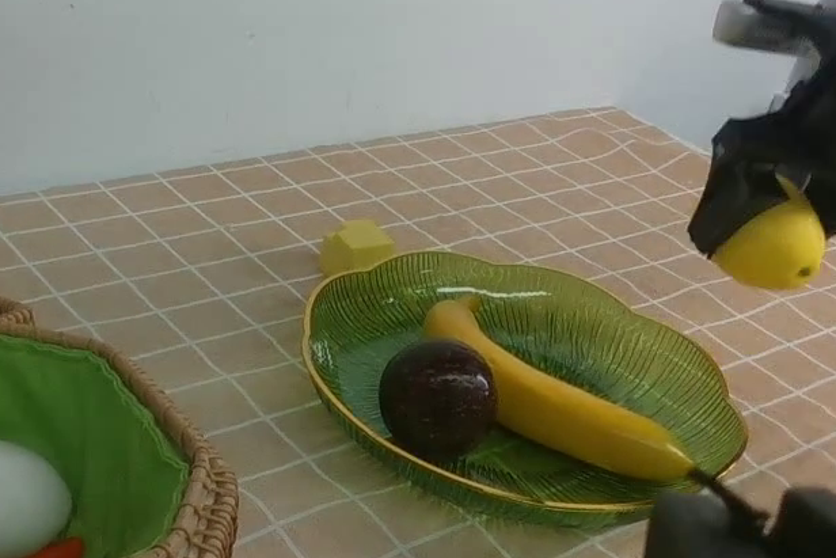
<question>Distance between the yellow cube at (358, 245) and the lemon at (770, 255) please
Give it in cm. Just the number.</question>
<answer>25.2</answer>
<question>How wide is the lemon from the gripper's point of view, in cm? Just the number.</question>
<answer>5.5</answer>
<question>Out of the yellow cube and the lemon, which one is the farther away?</question>
<answer>yellow cube</answer>
